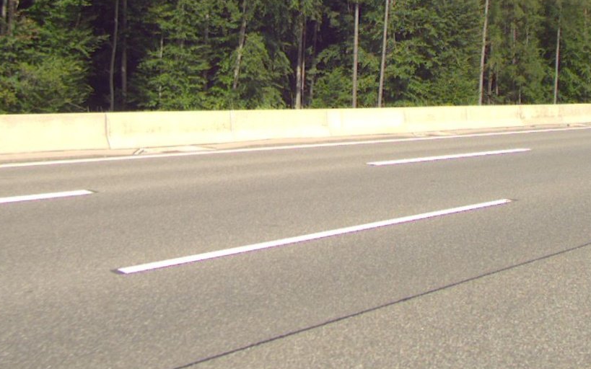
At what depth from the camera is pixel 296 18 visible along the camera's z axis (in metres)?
59.5

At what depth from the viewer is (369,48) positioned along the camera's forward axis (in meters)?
70.3

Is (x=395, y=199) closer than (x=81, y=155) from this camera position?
Yes

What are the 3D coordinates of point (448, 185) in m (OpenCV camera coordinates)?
(2.24, -0.01, 10.86)

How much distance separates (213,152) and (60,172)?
4292mm

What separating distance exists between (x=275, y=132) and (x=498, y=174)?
7420 millimetres

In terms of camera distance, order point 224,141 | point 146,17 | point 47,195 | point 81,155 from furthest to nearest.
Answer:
point 146,17
point 224,141
point 81,155
point 47,195

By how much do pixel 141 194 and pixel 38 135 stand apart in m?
5.93

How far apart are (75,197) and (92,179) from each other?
6.10 feet

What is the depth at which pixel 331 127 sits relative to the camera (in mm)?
20188

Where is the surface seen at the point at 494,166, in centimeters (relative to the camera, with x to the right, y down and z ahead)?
(361, -34, 1346)

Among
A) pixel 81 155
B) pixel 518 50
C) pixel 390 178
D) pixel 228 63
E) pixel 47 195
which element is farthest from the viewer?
pixel 518 50

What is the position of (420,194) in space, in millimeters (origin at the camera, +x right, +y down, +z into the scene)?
(1676, 116, 9960)

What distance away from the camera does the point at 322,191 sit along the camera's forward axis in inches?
394

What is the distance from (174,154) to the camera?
48.3ft

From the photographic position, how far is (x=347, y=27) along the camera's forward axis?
70.7 metres

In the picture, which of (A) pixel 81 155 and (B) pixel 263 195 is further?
(A) pixel 81 155

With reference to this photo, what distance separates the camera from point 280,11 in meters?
55.6

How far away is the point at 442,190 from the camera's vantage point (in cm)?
1040

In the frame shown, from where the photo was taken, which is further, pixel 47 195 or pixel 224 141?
pixel 224 141

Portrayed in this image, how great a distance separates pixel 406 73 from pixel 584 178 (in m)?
51.4

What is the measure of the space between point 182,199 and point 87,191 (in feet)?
4.79

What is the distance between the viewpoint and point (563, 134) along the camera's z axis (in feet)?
75.1
